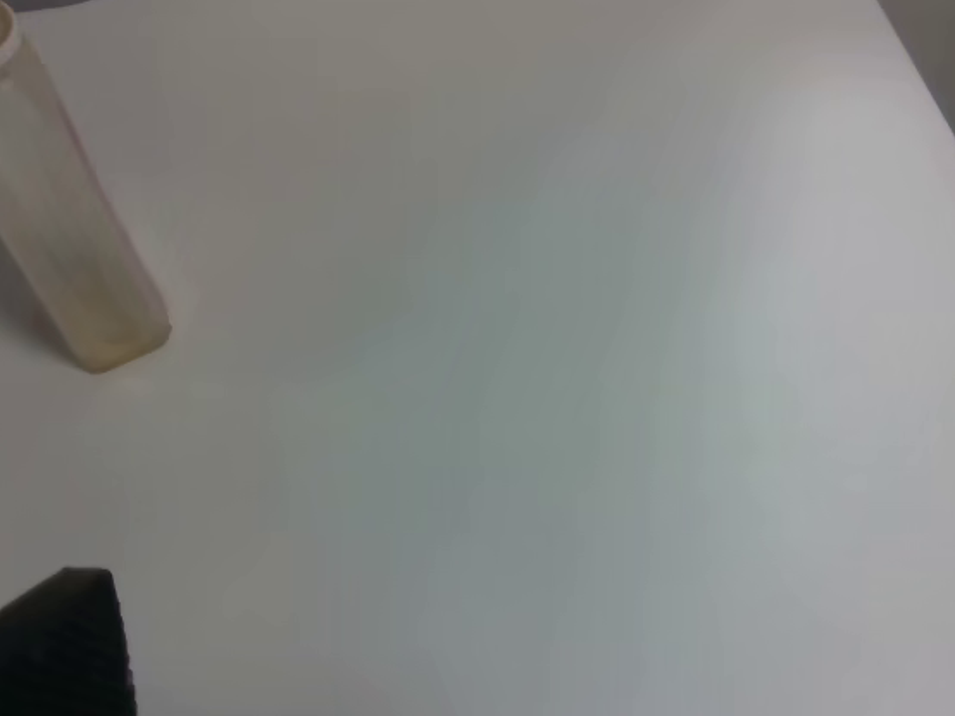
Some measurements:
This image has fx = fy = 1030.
What's the distance between the gripper's fingertips and the bottle located at (52, 218)? (Unit: centimetres) Round it. Spell it out.
Forty centimetres.

